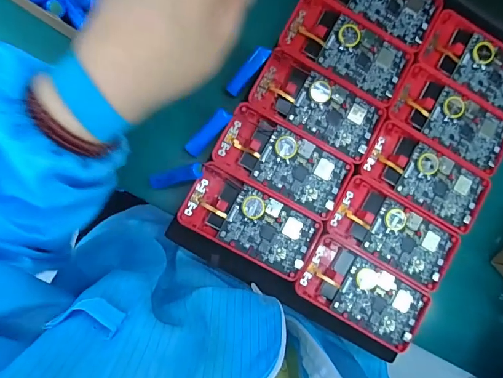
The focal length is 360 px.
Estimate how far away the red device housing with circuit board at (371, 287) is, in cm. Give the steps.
Endpoints: (307, 259), (419, 326)
Real size ≈ 12.1 cm
Size in pixels = √((419 - 307)² + (326 - 259)²) = 131 px
Depth = focal length × real size / size in pixels = 360 × 12.1 / 131 = 33.3 cm
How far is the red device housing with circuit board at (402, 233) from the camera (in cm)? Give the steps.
Endpoints: (339, 201), (448, 266)
Real size ≈ 12.0 cm
Size in pixels = √((448 - 339)² + (266 - 201)²) = 127 px
Depth = focal length × real size / size in pixels = 360 × 12.0 / 127 = 34.0 cm
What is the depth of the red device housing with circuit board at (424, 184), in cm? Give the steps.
Endpoints: (372, 146), (479, 209)
Real size ≈ 12.0 cm
Size in pixels = √((479 - 372)² + (209 - 146)²) = 124 px
Depth = focal length × real size / size in pixels = 360 × 12.0 / 124 = 34.8 cm
